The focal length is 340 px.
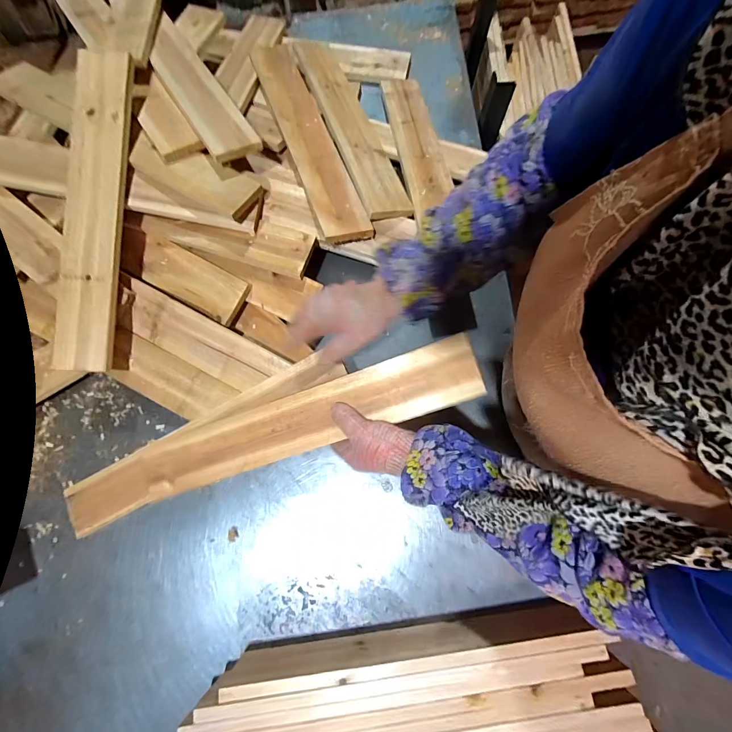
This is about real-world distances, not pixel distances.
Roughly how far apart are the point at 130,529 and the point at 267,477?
21.8 cm

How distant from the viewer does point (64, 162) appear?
0.517 meters

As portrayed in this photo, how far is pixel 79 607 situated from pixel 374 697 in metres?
0.440

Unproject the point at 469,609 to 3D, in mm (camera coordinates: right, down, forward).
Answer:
(149, 351, 486)

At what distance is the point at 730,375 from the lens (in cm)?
15.7

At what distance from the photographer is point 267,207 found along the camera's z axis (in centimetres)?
58.0

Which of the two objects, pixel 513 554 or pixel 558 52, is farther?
pixel 558 52

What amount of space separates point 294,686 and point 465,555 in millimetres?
274

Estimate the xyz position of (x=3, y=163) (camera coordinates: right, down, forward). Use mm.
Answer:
(-555, -309, 516)

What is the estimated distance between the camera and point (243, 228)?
1.812ft

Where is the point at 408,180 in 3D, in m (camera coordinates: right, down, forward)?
(0.073, -0.322, 0.585)

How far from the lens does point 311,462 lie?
550mm

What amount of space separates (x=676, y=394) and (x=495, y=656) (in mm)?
405

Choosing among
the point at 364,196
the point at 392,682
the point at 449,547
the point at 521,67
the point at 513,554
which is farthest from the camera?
the point at 521,67

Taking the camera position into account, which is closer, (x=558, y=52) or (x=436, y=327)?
(x=436, y=327)

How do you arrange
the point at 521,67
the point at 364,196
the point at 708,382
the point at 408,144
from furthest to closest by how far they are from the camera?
the point at 521,67
the point at 408,144
the point at 364,196
the point at 708,382

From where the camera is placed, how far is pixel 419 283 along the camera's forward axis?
1.286 ft

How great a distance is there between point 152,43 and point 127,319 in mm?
512

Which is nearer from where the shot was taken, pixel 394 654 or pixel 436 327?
pixel 394 654

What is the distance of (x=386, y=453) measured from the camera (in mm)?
402

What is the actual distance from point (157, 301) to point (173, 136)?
0.265 meters

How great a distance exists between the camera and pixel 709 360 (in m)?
0.164

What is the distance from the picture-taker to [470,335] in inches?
23.12
